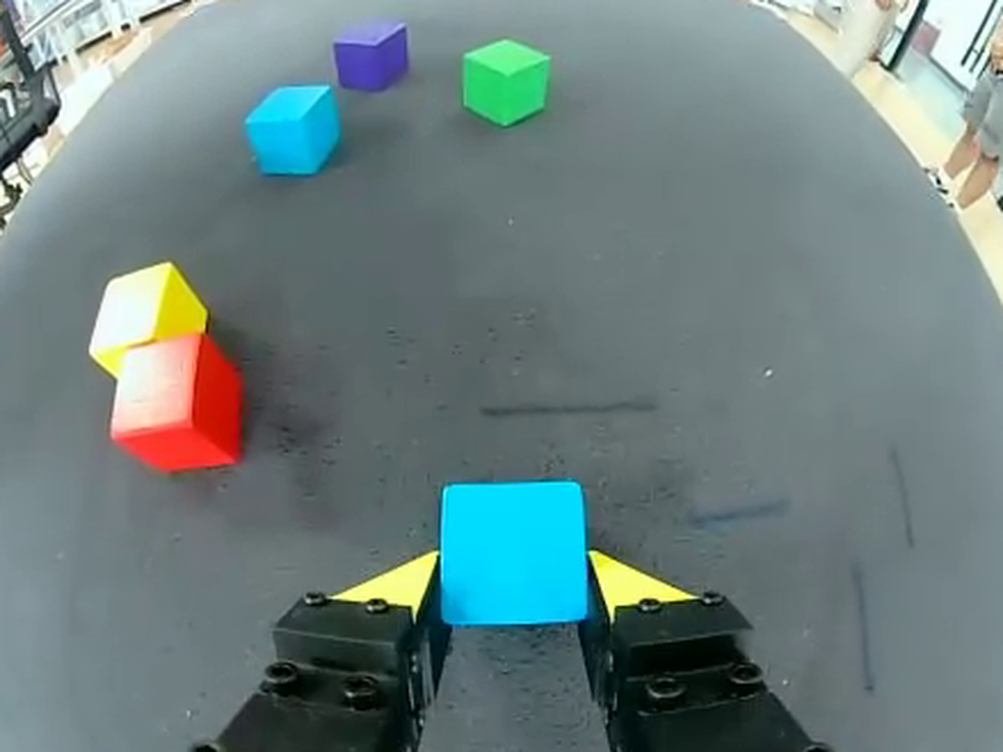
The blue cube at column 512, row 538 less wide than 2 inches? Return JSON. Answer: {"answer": true}
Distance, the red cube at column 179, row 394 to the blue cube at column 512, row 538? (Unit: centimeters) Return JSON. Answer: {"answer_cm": 9.3}
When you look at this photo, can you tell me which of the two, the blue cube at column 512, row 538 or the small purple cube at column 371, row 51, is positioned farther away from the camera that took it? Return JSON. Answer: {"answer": "small purple cube"}
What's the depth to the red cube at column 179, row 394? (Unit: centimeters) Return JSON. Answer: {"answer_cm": 10.2}
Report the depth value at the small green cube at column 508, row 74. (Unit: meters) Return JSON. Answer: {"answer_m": 0.181}
